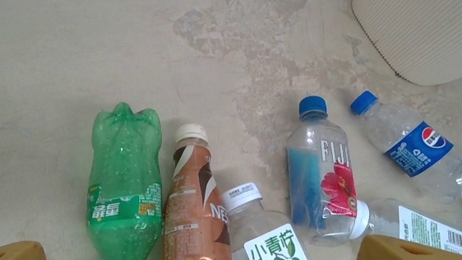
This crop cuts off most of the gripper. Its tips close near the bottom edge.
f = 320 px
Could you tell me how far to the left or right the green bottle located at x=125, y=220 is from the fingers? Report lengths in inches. About 2.2 in left, I think.
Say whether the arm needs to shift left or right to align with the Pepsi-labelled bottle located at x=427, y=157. Right.
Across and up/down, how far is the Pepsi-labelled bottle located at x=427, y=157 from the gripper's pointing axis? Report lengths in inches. Shift 10.2 in right and 4.3 in down.
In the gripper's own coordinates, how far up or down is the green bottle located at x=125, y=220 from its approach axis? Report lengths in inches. It's 3.7 in down in the gripper's frame.
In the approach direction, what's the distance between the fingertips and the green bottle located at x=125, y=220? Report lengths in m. Close to 0.119 m.
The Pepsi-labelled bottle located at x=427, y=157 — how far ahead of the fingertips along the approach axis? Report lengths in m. That'd be 0.244 m.
